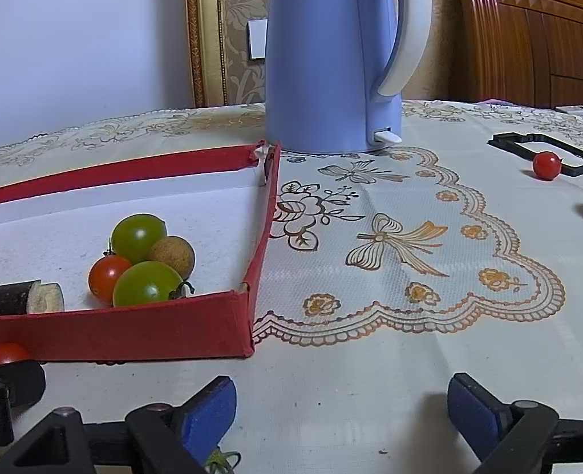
Query: Compute the depth of point (303, 430) in camera coordinates. Use millimetres.
Result: ~143 mm.
Query: I need to know which of point (522, 80) and point (420, 52) is farther from the camera.
Result: Point (522, 80).
Query: Need the closer of point (306, 202) and point (47, 367) to the camera.
Result: Point (47, 367).
